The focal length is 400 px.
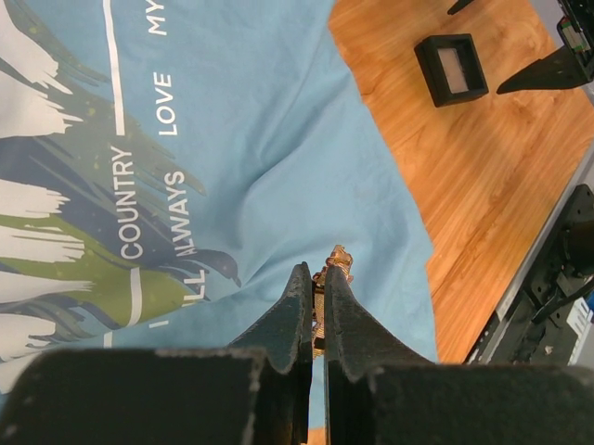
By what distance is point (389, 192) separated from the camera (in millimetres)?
338

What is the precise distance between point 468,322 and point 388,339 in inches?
13.24

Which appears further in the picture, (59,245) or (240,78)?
(240,78)

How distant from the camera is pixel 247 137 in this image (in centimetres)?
30.1

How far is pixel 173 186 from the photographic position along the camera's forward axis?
272 millimetres

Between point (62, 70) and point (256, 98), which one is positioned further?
point (256, 98)

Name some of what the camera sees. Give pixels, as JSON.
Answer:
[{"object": "brooch", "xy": [337, 262]}]

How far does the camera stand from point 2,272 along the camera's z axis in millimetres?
225

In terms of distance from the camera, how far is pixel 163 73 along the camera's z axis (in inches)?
11.03

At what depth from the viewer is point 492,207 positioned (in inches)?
16.61

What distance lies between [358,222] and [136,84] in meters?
0.19

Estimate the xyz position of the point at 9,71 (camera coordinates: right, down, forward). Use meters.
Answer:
(-0.157, -0.083, 0.230)

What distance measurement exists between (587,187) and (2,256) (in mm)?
613

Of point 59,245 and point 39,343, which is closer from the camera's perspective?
point 39,343

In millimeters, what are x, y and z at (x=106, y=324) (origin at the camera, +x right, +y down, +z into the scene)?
(-95, 51, 206)

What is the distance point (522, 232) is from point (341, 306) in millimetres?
415

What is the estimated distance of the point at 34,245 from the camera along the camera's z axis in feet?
0.77

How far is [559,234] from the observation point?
1.482 feet
